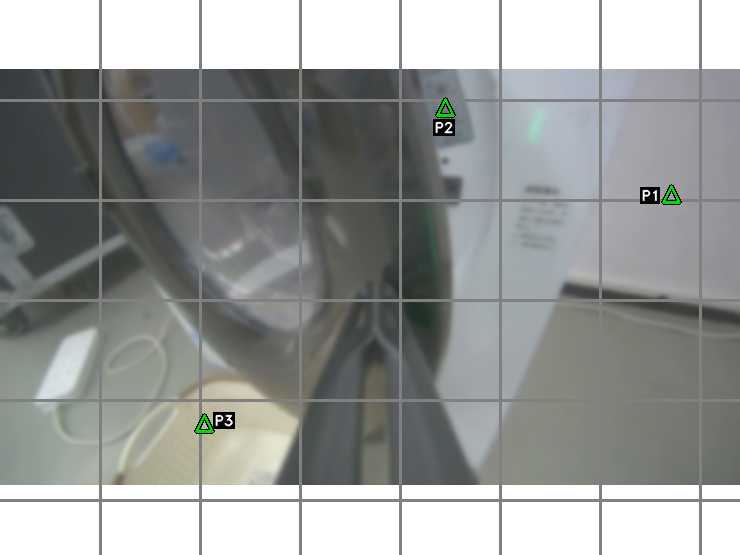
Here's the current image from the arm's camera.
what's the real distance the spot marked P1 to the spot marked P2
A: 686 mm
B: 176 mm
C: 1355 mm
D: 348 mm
A
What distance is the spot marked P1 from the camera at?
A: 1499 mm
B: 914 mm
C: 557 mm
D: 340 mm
C
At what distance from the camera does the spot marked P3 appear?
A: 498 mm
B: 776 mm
A
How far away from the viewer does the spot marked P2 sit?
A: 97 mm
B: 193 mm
B
